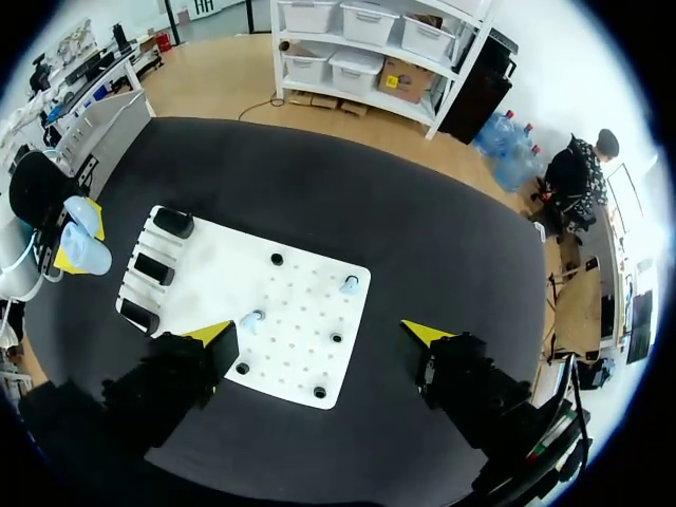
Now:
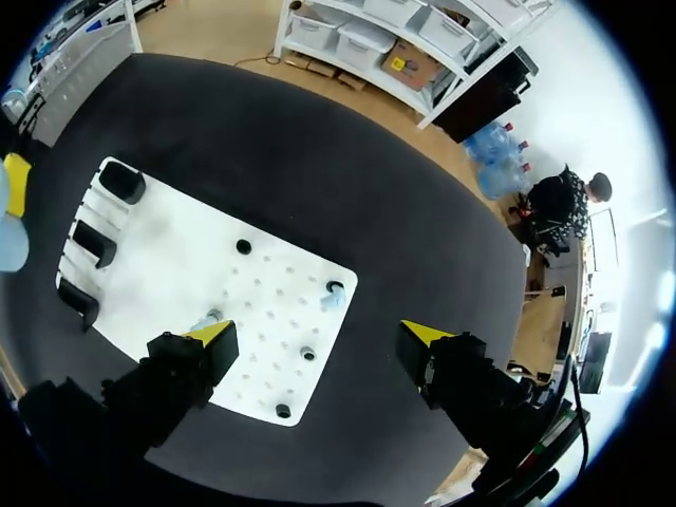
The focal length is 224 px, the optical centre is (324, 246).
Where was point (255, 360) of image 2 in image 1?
[293, 348]
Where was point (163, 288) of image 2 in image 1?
[215, 298]
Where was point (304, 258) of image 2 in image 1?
[325, 262]
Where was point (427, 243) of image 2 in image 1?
[430, 236]
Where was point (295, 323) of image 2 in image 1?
[323, 314]
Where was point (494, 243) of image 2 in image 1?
[501, 226]
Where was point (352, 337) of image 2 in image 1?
[374, 323]
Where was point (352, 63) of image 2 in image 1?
[350, 91]
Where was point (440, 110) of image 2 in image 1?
[442, 116]
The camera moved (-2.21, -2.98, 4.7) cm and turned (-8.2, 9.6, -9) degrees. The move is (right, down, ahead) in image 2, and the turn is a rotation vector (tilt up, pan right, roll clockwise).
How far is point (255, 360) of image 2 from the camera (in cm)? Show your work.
Same point in image 1: (293, 348)
Lens distortion: too large to triangulate
Estimated depth: about 15.8 cm
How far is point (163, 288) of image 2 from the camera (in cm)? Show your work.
Same point in image 1: (215, 298)
Lens distortion: too large to triangulate
Estimated depth: about 14.6 cm
